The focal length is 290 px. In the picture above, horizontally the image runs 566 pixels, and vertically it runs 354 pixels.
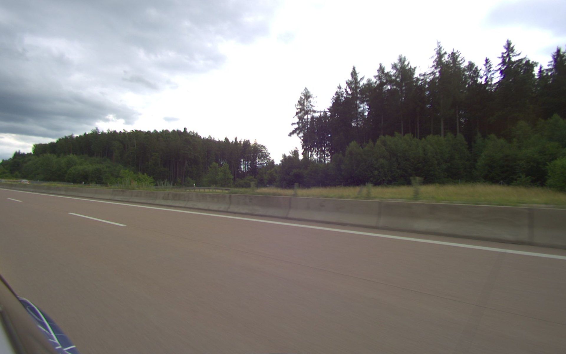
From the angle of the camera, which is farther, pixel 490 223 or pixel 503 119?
pixel 503 119

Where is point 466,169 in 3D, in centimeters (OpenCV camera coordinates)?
(3484, -119, 5462)

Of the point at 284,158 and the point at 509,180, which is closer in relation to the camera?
the point at 509,180

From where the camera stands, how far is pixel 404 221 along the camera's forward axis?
27.3 ft

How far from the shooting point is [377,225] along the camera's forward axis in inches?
344

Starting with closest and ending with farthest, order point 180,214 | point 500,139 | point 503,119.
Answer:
point 180,214
point 500,139
point 503,119

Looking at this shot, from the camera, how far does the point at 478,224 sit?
725 centimetres

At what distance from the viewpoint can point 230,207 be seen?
13.3 m

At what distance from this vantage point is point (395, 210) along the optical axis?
28.2ft

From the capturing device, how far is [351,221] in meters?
9.34

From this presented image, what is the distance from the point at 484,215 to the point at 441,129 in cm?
7340

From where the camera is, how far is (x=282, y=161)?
73249 millimetres

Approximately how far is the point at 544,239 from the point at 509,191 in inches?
1358

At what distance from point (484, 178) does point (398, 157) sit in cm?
1413

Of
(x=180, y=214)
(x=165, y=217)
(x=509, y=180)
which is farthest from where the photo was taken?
(x=509, y=180)

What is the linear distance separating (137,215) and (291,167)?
58858 mm

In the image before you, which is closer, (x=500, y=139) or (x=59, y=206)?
(x=59, y=206)

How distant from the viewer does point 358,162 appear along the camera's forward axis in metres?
59.0

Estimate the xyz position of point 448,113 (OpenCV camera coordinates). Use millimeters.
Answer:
(37387, -13332, 64585)

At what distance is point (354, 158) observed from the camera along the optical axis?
5895 centimetres

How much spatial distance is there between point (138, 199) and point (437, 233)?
17.9 metres

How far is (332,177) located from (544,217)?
5436 cm

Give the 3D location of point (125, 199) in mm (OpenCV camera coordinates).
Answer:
(-10805, 1631, 20713)
